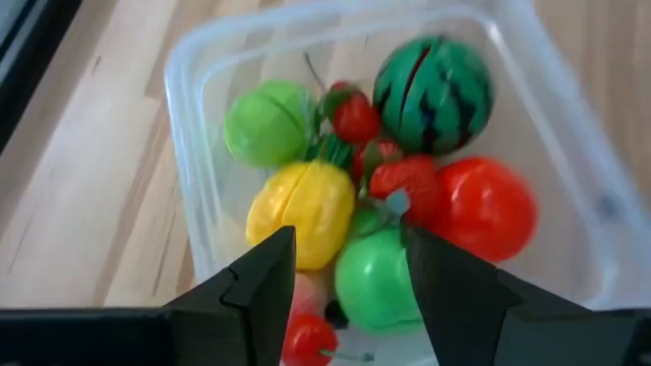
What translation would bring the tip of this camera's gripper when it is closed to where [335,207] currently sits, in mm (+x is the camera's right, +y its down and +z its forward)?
(-7, -9, 38)

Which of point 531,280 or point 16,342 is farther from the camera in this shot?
point 531,280

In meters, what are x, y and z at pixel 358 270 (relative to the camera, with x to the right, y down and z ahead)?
(0.013, 0.036, 0.141)

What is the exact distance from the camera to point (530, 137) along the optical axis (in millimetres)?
208

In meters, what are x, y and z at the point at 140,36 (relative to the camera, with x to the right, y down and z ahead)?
(-0.130, -0.104, 0.226)

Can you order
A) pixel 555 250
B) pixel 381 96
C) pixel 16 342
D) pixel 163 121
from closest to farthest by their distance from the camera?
pixel 16 342 → pixel 381 96 → pixel 555 250 → pixel 163 121

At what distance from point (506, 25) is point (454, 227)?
170 mm

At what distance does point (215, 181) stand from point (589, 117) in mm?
242

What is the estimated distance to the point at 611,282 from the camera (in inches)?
7.24

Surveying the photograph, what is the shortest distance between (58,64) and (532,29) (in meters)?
0.328

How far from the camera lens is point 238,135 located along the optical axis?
16.0 cm

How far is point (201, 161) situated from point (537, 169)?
0.679 feet

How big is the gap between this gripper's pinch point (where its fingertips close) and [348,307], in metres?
0.048

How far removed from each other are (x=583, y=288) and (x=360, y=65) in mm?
188

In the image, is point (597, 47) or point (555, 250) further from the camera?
point (597, 47)

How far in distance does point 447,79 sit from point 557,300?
11.7 centimetres

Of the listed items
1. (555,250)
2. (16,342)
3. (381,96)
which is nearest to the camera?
(16,342)

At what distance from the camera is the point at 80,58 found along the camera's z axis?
0.726 ft

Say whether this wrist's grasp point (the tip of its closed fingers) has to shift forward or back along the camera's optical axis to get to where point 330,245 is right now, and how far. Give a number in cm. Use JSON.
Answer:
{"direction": "forward", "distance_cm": 3.8}

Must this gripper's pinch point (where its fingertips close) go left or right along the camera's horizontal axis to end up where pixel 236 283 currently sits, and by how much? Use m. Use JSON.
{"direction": "left", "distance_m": 0.028}

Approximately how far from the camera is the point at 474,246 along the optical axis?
150 mm

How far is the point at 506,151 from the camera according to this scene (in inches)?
8.07

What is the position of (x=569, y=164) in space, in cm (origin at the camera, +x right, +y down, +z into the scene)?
(15.0, -1.4, 20.3)

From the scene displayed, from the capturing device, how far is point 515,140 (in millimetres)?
207

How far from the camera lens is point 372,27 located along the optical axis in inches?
9.06

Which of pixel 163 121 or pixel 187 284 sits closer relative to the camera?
pixel 187 284

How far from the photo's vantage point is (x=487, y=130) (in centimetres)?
20.9
